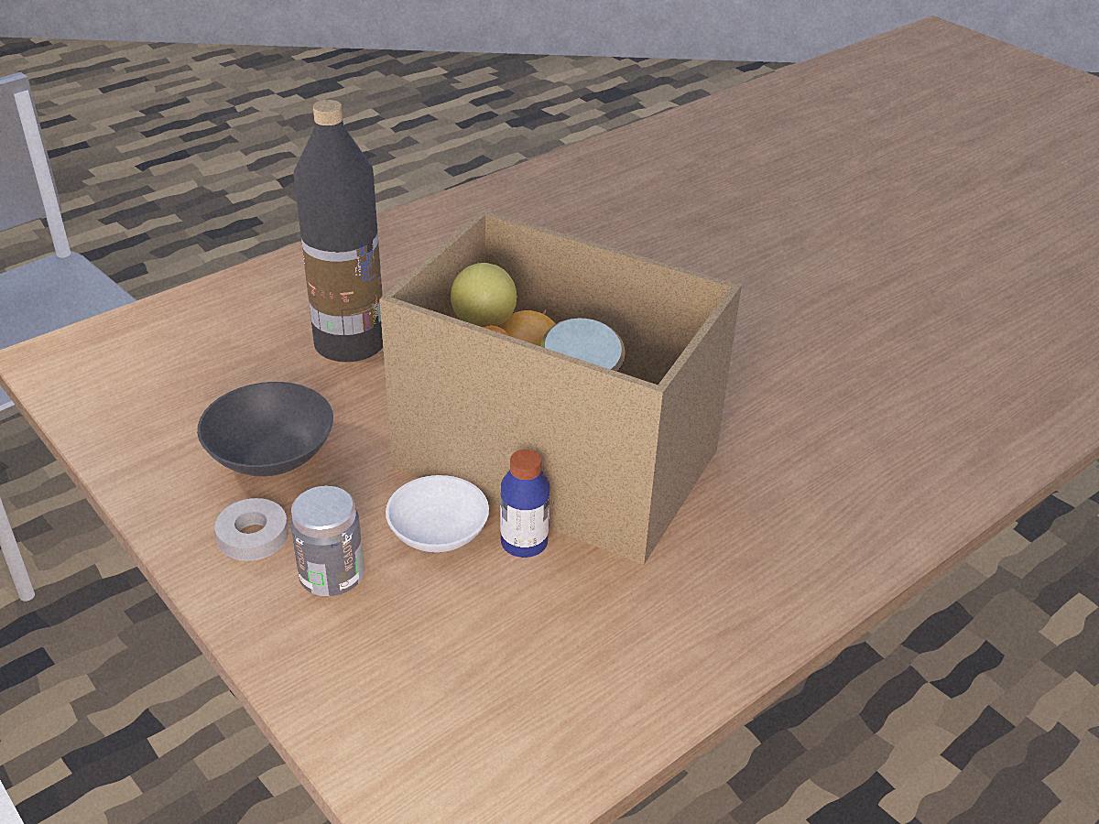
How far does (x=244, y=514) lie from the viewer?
1224 mm

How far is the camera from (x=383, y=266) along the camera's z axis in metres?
1.623

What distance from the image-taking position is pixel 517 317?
1.248 m

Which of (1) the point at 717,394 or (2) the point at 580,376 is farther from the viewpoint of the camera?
(1) the point at 717,394

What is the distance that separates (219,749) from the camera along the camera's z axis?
2126mm

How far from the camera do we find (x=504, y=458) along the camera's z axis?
1.216m

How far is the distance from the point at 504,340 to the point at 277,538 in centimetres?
30.9

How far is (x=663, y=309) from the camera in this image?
1.260m

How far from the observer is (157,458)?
131.2 centimetres

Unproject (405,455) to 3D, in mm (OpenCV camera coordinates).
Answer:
(-154, 47, 1288)

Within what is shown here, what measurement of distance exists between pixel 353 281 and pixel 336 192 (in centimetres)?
11.7

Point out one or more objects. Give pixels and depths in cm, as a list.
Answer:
- bottle [525, 505]: 116.5 cm
- bowl [437, 513]: 125.1 cm

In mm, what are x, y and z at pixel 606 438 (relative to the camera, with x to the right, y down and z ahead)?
(54, 25, 1132)

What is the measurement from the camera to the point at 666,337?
1279mm

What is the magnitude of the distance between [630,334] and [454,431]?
0.732ft

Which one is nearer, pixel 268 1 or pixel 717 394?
pixel 717 394

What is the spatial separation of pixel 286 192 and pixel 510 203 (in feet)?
6.823
